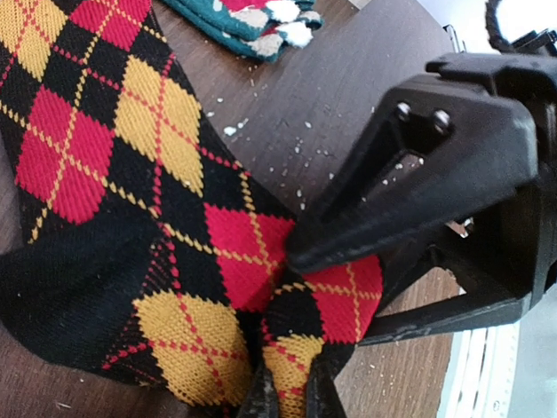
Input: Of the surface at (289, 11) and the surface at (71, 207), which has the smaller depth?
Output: the surface at (71, 207)
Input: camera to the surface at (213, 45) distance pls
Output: 13.4 cm
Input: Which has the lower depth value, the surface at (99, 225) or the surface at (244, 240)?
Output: the surface at (99, 225)
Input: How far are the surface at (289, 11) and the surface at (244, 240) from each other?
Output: 13.2 cm
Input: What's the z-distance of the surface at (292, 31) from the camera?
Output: 14.3 cm
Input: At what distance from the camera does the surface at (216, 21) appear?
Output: 12.7 cm
